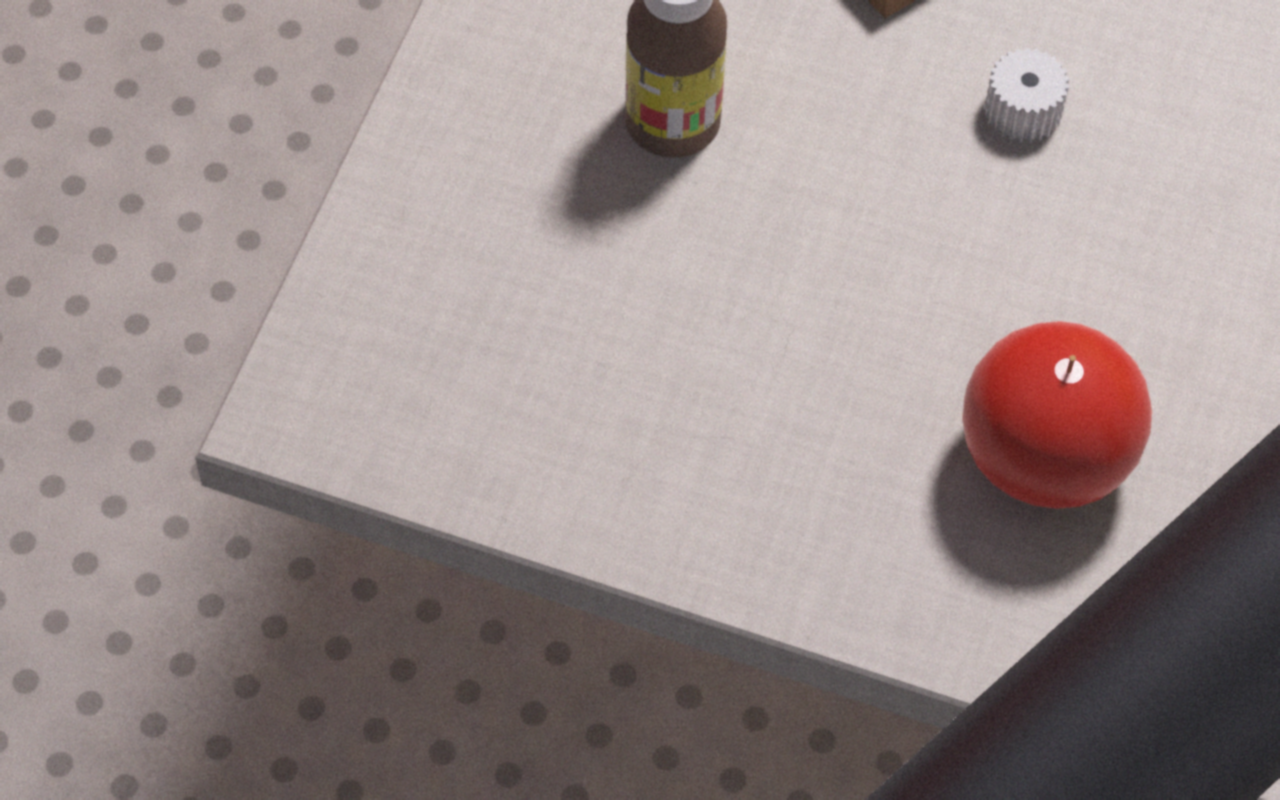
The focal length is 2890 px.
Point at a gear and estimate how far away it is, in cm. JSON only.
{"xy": [1026, 95], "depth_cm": 130.0}
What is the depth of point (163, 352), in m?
2.127
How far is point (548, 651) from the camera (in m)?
2.011
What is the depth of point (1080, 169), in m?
1.309
